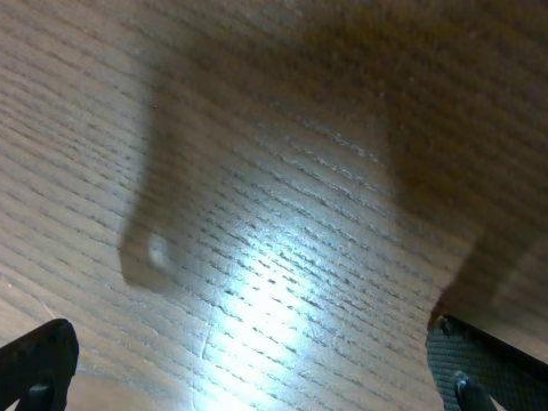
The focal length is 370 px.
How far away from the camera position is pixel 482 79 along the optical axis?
2.95 inches

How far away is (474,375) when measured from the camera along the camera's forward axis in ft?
0.254

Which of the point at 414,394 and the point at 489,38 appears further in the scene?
the point at 414,394

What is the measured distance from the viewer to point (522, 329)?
3.79 inches

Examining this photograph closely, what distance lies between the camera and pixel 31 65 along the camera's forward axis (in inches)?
3.41

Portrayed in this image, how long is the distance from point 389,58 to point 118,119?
64mm

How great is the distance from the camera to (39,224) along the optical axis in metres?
0.106

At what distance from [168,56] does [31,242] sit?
0.240 ft

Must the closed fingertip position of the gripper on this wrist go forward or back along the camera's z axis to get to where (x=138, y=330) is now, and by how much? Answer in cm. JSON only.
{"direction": "forward", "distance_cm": 2.2}

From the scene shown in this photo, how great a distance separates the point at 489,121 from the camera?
0.078 m

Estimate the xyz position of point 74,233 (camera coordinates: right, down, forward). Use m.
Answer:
(-0.058, 0.008, 0.105)

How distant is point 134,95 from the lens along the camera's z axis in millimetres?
86

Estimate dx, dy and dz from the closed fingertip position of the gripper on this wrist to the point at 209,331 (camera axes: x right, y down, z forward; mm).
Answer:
(-13, 5, 17)

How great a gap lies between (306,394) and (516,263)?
71mm

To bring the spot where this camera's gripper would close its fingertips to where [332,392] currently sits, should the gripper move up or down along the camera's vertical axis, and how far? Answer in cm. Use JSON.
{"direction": "down", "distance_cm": 2.4}

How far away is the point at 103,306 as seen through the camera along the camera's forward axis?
11.5 cm

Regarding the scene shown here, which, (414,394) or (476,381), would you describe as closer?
(476,381)

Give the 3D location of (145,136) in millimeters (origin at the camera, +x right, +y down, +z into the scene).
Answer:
(-32, -17, 90)

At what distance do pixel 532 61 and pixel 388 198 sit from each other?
0.122ft

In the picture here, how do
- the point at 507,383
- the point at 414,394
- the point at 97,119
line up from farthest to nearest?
the point at 414,394, the point at 97,119, the point at 507,383

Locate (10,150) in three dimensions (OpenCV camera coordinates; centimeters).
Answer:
(-7.2, -1.5, 9.7)

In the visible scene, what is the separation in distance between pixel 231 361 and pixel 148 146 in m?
0.071

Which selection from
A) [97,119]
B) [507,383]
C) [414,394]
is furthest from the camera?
[414,394]

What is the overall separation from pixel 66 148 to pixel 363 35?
0.254ft

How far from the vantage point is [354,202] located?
89 millimetres

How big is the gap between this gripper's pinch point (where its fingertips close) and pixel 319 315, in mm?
21
